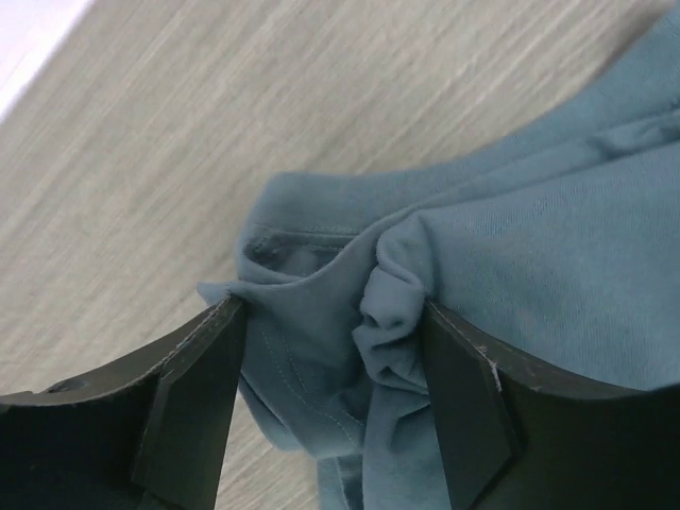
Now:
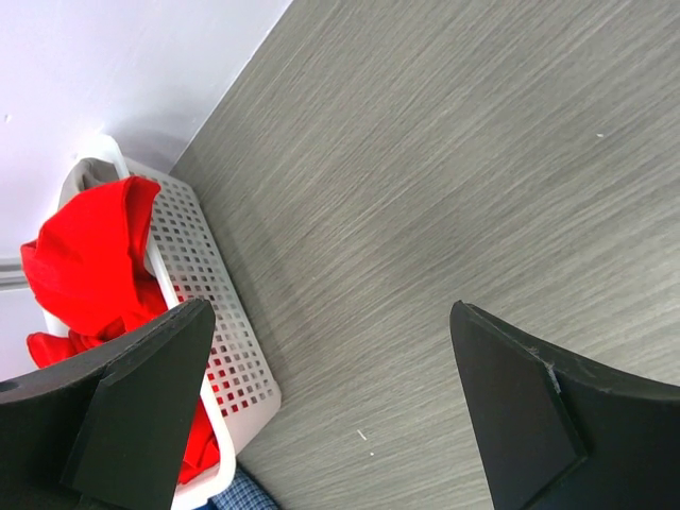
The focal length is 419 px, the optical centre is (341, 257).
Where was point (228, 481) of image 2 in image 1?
out of view
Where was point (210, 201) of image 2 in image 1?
out of view
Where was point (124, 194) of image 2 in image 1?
out of view
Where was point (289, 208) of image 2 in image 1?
out of view
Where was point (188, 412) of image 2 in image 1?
on the gripper
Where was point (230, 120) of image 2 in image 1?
out of view
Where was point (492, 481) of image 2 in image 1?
on the gripper
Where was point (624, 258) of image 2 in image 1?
out of view
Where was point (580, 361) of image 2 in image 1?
on the gripper
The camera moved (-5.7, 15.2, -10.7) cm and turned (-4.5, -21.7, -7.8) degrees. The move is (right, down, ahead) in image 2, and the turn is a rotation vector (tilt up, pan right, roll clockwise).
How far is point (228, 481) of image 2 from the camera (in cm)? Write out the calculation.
Same point in image 1: out of view, so can't triangulate
Depth by eye: about 32.3 cm
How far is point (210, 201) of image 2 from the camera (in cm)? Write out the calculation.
Same point in image 1: out of view, so can't triangulate
Depth by eye: about 47.1 cm
